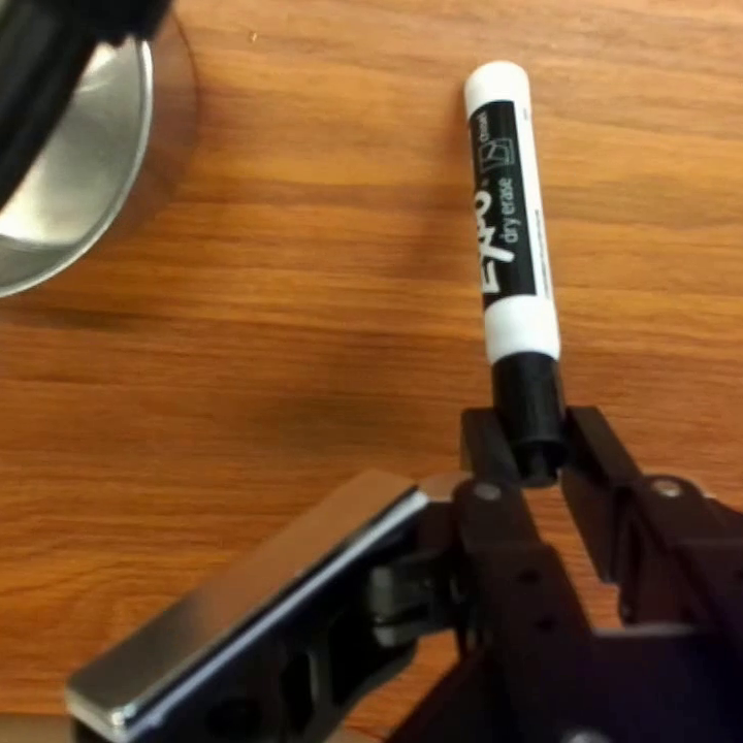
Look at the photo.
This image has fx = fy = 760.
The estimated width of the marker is 1.6 cm.
